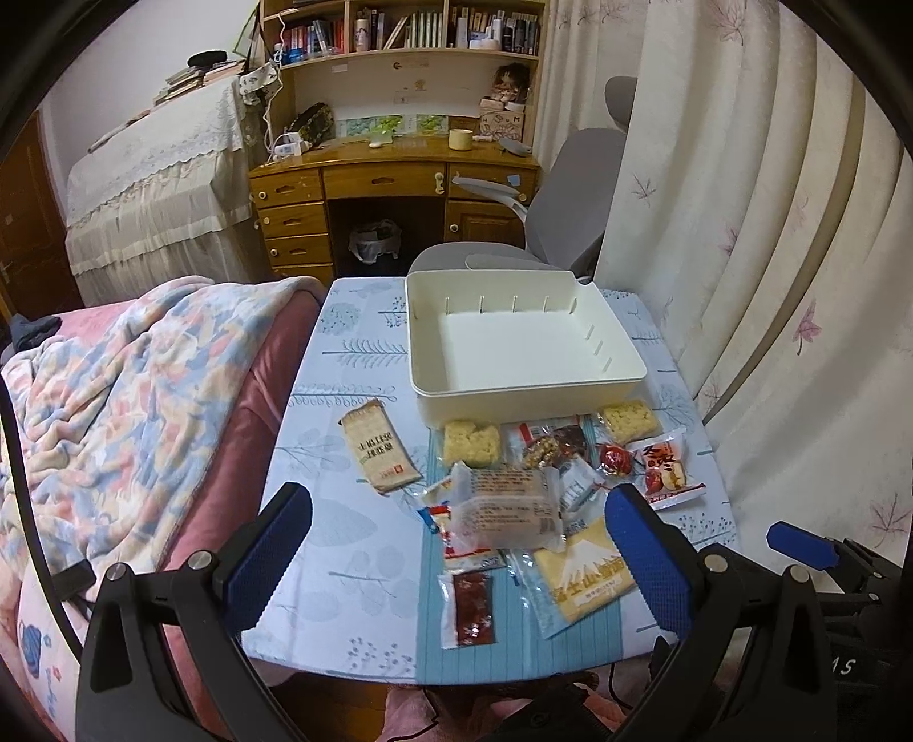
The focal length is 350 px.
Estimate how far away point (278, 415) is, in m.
0.693
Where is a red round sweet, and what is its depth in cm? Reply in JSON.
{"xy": [615, 460], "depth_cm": 39.3}
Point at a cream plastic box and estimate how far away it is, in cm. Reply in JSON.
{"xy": [522, 337], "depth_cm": 56.2}
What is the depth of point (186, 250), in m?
1.165
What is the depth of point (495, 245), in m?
1.122
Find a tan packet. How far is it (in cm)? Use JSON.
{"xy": [378, 446], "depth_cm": 41.6}
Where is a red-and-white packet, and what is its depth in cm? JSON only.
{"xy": [665, 466], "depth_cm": 36.8}
